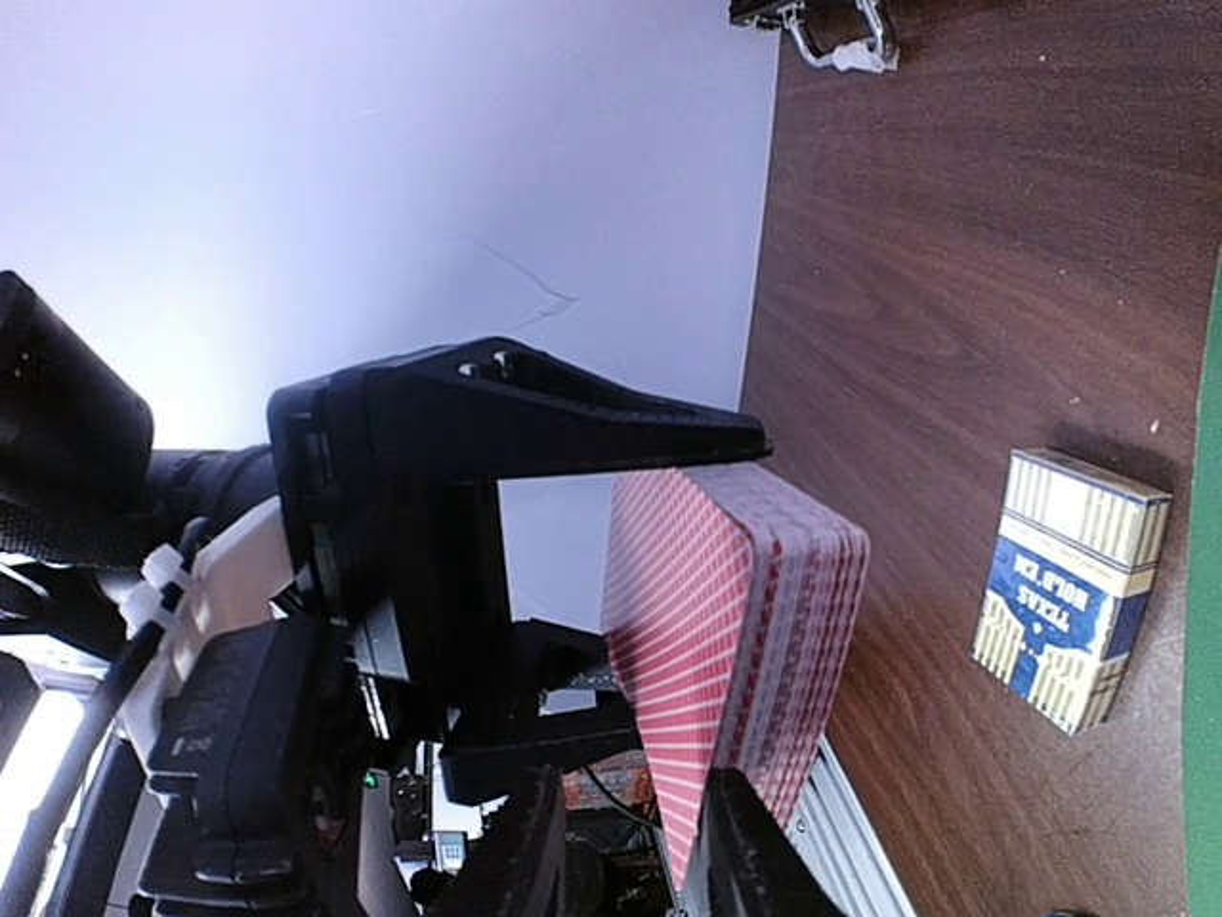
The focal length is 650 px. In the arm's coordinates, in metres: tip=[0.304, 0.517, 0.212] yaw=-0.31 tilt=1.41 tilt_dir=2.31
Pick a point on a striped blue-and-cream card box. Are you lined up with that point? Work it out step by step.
Striped blue-and-cream card box: pixel (1079, 535)
Spot straight below the gripper: (631, 800)
Gap right in the picture ≈ -0.061 m (as if seen from straight overhead; perspective puts the point's pixel right of the landing spot)
Gap up in the picture ≈ 0.032 m
Picture right, in the arm's axes = (cos(yaw), sin(yaw)) = (cos(-0.31), sin(-0.31)) = (0.952, -0.305)
Picture up, in the arm's axes = (-sin(yaw), cos(yaw)) = (0.305, 0.952)
Move = gap right · picture right + gap up · picture up = -0.061 · (0.952, -0.305) + 0.032 · (0.305, 0.952) = (-0.048, 0.049) m
Target = tip + move = (0.304, 0.517) + (-0.048, 0.049) = (0.256, 0.566) m
Length of the move = √((-0.048)² + 0.049²) = 0.069 m
Lined up (within 0.02 m)? 0.069 ≥ 0.02, so no
